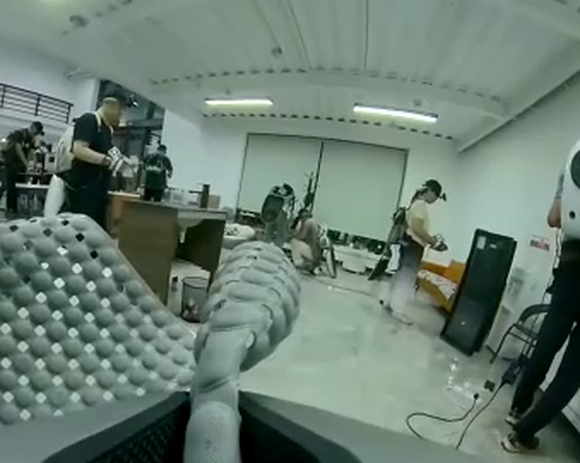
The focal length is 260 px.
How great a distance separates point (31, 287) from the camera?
0.585 ft

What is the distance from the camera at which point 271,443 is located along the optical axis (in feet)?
0.219

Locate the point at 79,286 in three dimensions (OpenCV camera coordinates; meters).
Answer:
(-0.234, 0.058, 0.222)

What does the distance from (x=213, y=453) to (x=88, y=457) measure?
0.042 m

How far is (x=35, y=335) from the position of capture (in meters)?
0.166

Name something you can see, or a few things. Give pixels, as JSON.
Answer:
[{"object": "mat", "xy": [0, 320]}]

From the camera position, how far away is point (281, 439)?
0.212ft

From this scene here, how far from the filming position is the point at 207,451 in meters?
0.064

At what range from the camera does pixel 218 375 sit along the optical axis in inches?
3.24

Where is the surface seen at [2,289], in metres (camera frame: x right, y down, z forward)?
(-0.284, 0.051, 0.152)

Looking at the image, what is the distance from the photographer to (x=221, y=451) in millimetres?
65

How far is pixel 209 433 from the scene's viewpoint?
0.068m
